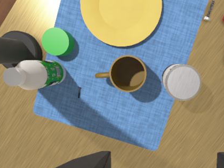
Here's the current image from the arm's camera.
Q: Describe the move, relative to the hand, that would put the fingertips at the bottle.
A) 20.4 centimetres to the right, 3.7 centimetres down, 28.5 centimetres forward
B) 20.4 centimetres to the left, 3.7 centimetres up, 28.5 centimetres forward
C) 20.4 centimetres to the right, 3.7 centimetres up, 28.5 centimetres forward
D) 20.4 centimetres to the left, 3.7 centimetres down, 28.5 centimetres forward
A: B
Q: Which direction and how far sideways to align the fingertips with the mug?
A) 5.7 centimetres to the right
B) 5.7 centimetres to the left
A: B
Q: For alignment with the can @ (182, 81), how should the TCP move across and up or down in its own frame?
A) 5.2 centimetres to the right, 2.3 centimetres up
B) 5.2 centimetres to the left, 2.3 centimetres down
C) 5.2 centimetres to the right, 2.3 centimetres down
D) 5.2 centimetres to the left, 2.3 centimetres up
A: A
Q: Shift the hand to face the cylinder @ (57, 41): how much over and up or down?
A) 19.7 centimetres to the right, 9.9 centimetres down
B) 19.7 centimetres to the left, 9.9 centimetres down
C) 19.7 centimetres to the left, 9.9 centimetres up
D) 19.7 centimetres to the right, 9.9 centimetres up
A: C
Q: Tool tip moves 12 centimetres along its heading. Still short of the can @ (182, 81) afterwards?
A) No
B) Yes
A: B
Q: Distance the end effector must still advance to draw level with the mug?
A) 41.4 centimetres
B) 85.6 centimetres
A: A
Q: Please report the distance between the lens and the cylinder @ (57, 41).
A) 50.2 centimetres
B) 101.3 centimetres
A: A
